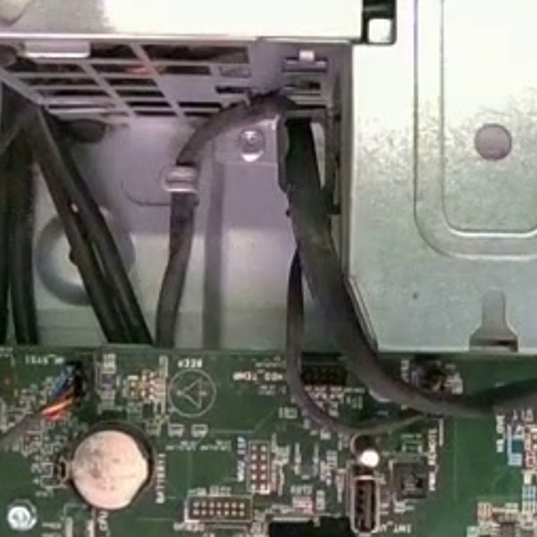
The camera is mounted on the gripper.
From the image, the width of the round silver coin battery is estimated at 2.0 cm.
